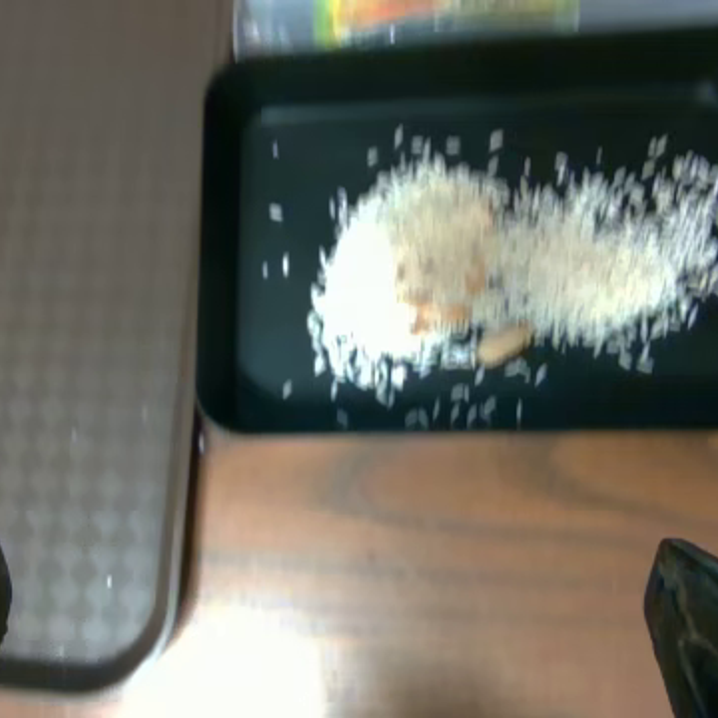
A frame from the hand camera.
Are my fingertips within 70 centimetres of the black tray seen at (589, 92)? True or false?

true

